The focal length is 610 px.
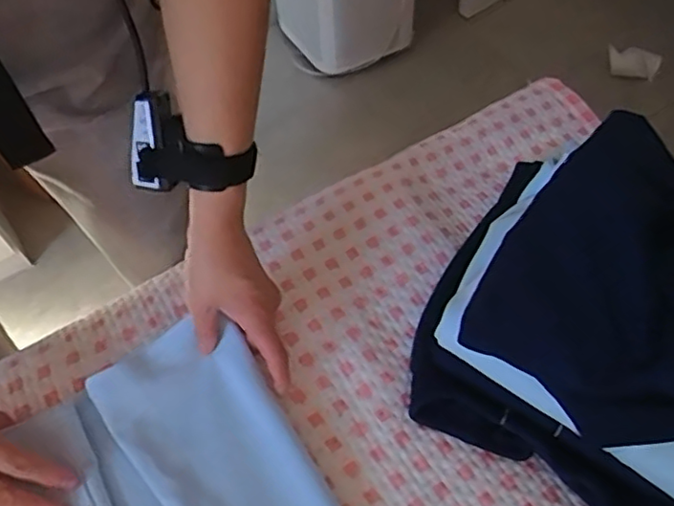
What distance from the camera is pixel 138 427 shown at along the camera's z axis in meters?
0.49

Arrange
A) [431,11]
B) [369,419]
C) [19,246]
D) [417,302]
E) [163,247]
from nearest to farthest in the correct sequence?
[369,419] < [417,302] < [163,247] < [19,246] < [431,11]

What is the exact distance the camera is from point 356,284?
579mm

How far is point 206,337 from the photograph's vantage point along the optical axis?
50.4 cm

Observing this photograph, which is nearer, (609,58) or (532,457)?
(532,457)

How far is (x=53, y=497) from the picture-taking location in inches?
18.15

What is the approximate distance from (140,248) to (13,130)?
0.20 metres

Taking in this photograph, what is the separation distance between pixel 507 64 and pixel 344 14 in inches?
19.66

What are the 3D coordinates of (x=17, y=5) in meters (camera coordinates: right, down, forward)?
(-0.198, -0.154, 0.418)

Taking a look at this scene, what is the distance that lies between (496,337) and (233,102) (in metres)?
0.25

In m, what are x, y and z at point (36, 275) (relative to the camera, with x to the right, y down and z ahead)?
(-0.557, 0.046, 1.206)

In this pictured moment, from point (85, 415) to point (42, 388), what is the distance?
2.37 inches

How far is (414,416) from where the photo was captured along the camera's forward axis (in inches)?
19.46

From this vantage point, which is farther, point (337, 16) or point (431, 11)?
point (431, 11)

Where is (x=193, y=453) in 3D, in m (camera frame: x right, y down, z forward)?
(-0.110, 0.156, 0.477)

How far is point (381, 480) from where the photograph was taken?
476mm

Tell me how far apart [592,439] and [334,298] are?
26.0 centimetres

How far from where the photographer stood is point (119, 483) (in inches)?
18.79

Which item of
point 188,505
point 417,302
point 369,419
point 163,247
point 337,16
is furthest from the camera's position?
point 337,16

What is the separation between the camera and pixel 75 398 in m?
0.50

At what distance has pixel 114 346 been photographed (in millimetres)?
557

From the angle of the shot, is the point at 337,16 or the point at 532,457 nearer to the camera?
the point at 532,457

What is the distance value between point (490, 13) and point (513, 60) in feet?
0.46
